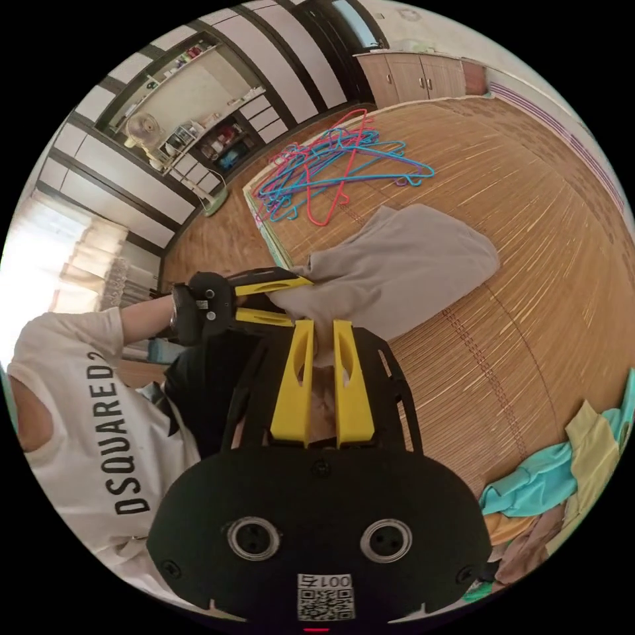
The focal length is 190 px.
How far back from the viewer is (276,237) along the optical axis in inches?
18.05

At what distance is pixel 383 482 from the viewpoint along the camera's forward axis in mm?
40

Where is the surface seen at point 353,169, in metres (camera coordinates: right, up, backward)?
(0.093, 0.424, -0.407)

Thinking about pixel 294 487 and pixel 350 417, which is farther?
pixel 350 417

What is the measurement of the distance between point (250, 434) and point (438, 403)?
28.3 centimetres

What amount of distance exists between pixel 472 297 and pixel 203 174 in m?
3.094

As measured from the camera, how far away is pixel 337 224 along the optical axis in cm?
38.7

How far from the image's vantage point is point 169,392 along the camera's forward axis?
14.10 inches

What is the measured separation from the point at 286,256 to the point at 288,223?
4.39 inches

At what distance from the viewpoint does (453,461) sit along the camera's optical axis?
0.197m

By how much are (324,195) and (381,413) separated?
0.520 m

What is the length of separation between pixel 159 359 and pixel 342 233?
1774 millimetres

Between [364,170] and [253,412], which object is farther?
[364,170]

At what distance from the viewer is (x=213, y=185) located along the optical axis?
197.2 centimetres

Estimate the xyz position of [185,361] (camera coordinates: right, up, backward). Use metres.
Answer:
(-0.325, -0.091, -0.378)

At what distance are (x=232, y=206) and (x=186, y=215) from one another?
1093 mm

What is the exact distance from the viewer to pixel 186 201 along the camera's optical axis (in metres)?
1.928

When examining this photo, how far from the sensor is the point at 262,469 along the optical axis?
4.3 centimetres

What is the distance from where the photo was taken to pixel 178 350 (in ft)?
4.672

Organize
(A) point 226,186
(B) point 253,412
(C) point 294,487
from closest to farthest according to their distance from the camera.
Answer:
(C) point 294,487 → (B) point 253,412 → (A) point 226,186

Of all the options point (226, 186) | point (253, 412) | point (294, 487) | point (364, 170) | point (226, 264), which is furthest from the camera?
point (226, 186)

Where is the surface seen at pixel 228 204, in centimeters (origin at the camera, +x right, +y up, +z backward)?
(-111.9, 146.1, -185.4)
